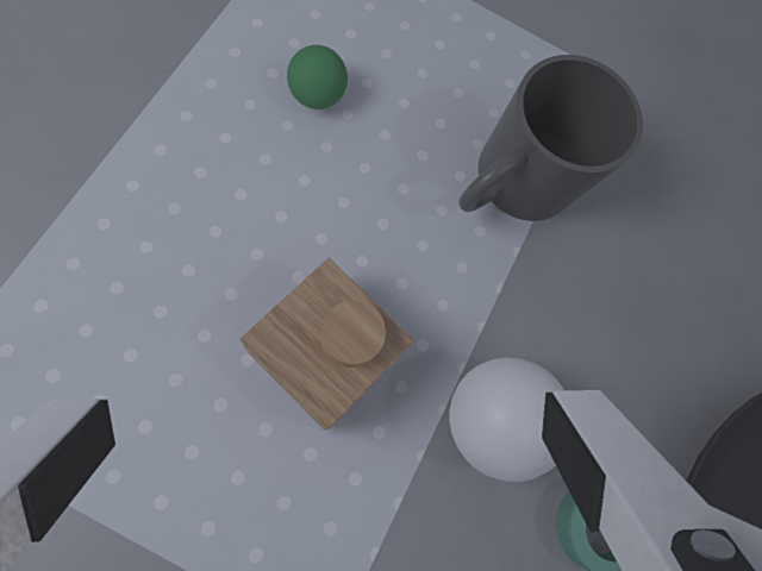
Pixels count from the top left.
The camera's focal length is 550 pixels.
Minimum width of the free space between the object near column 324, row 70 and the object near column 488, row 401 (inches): 7.6
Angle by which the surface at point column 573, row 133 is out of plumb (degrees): 2
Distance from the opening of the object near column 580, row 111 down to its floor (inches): 2.7
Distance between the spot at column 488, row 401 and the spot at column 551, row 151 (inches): 7.7
